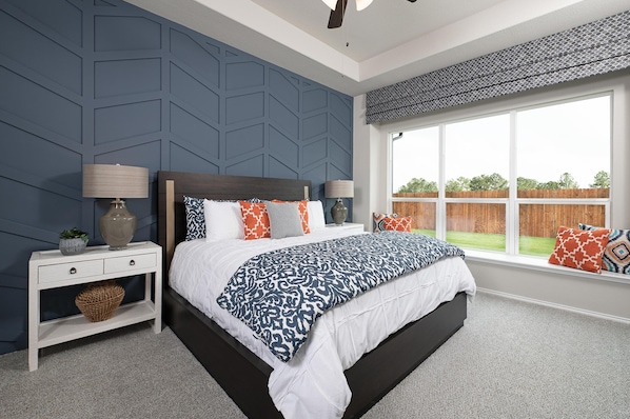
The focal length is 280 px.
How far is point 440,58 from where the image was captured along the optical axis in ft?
10.6

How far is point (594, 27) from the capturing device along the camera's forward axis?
257 centimetres

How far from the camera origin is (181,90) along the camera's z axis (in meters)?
2.70

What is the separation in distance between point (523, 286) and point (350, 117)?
3.26 meters

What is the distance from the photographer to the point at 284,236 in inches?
100.0

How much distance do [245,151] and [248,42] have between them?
114 cm

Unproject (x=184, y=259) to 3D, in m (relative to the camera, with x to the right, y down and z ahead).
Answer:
(-1.03, 0.40, 2.21)

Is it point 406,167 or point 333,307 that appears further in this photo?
point 406,167

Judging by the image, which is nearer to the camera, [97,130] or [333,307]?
[333,307]

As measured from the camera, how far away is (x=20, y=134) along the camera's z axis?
77.0 inches

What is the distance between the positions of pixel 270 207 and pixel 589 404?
94.3 inches

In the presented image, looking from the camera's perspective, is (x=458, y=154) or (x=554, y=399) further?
(x=458, y=154)

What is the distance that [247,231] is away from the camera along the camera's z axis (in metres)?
2.49

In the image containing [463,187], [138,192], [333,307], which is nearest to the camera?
[333,307]

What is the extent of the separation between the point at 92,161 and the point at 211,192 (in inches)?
38.7

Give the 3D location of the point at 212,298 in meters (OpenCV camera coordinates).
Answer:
(-0.62, 0.54, 1.69)

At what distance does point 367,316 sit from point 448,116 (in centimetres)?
342

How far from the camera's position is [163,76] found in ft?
8.49

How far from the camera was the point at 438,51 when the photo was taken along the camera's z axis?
3.10 meters

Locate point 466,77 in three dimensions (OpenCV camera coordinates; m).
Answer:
(1.81, -1.59, 3.34)

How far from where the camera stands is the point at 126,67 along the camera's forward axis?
2384 millimetres

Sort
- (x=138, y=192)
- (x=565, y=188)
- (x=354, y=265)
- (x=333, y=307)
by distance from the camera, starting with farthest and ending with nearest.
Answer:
1. (x=565, y=188)
2. (x=138, y=192)
3. (x=354, y=265)
4. (x=333, y=307)

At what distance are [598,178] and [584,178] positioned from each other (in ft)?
0.37
